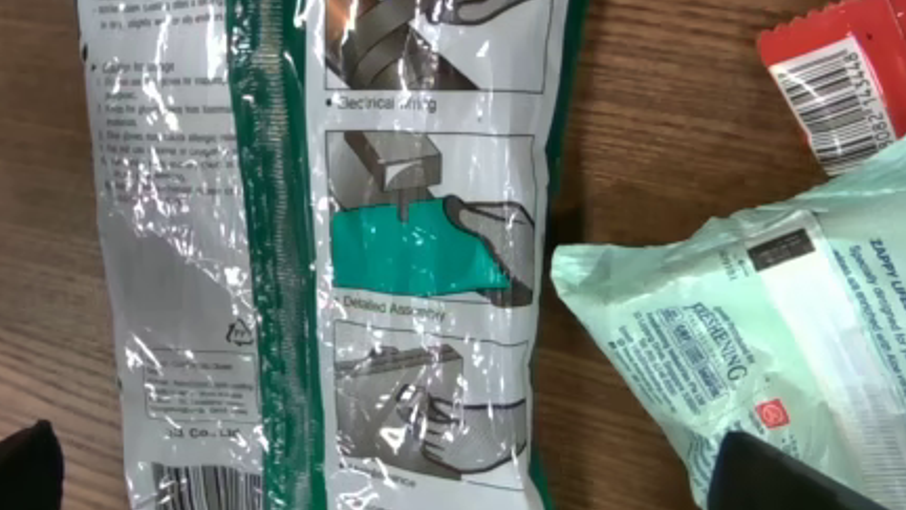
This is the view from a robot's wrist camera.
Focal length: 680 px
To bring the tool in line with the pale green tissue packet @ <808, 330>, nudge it right.
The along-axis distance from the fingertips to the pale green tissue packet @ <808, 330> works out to 0.04 m.
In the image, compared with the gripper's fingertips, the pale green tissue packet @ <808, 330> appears higher.
